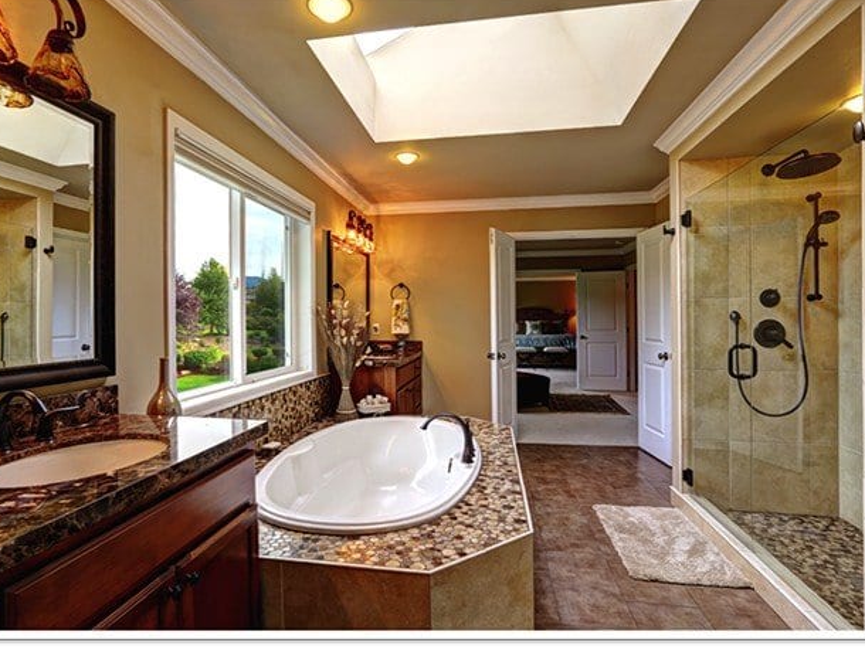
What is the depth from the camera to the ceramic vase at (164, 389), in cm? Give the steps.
Edge pixels: (163, 356), (163, 417)
Physical size across the view ≈ 20.8 cm
Size in pixels = 417 − 356 = 61 px
Focal length ≈ 450 px
Distance = focal length × physical size ÷ size in pixels = 450 × 20.8 ÷ 61 = 153.4 cm
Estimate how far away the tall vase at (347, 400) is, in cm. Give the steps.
Edge pixels: (342, 383), (352, 419)
Physical size across the view ≈ 26.1 cm
Size in pixels = √((352 − 342)² + (419 − 383)²) = 37 px
Distance = focal length × physical size ÷ size in pixels = 450 × 26.1 ÷ 37 = 317.4 cm
